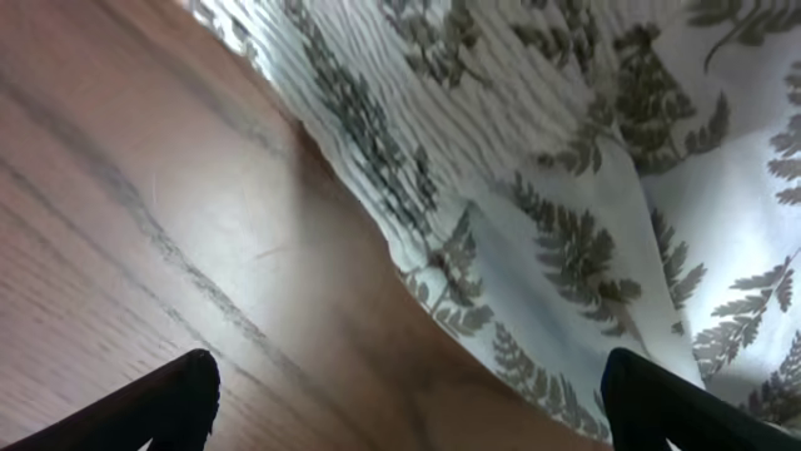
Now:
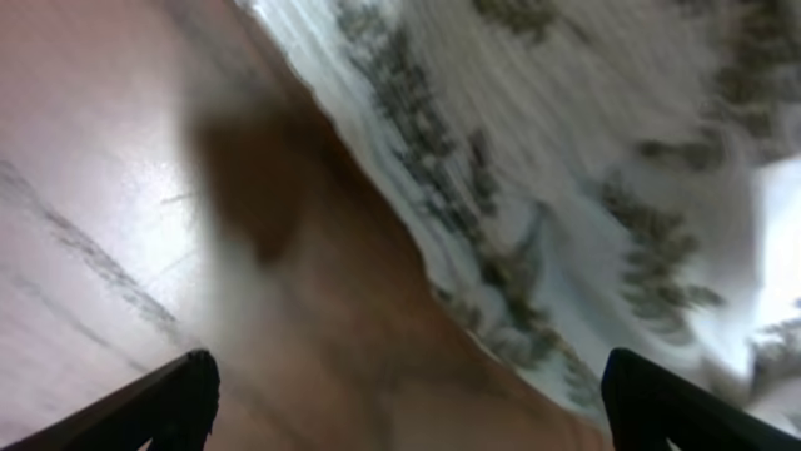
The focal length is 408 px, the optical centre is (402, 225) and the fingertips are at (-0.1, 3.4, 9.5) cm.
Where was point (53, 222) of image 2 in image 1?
[193, 274]
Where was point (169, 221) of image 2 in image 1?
[262, 269]
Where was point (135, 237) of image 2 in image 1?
[241, 281]
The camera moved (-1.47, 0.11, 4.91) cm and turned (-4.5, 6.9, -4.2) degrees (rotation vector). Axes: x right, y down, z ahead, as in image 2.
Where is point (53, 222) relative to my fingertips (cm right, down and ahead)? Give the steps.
In image 1: (193, 274)
Lens distortion: small
Without the rotation = (193, 274) rotated by (4.5, -6.9, 4.2) degrees = (126, 226)
Parallax in x = 126 - 53 = 73 px
Pixels from centre = 126 - 402 = -276 px
Depth = (focal length × move right - pixels from centre × move ahead) / parallax = (408 × (-1.47) - (-276) × 4.91) / 73 = (-599.76 - (-1355.16)) / 73 = 755.4 / 73 = 10.3 cm
Right of the camera = (x - centre x) × depth / focal length = (53 - 402) × 10.3 / 408 = -8.8 cm
Down from the camera = (y - centre y) × depth / focal length = (222 - 225) × 10.3 / 408 = -0.1 cm
Offset = (right, down, depth) - fingertips = (-8.8, -0.1, 10.3) - (-0.1, 3.4, 9.5) = (-8.7, -3.5, 0.8) cm
Between the fingers? no
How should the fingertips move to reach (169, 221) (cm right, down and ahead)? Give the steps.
In image 1: (262, 269)
Lens distortion: small, but the parallax is too slight for a reliable depth
Depth by eye ≈ 10.6 cm
Right of the camera = (x - centre x) × depth / focal length = (169 - 402) × 10.6 / 408 = -6.1 cm
Down from the camera = (y - centre y) × depth / focal length = (221 - 225) × 10.6 / 408 = -0.1 cm
Offset = (right, down, depth) - fingertips = (-6.1, -0.1, 10.6) - (-0.1, 3.4, 9.5) = (-6.0, -3.5, 1.1) cm
Between the fingers? no
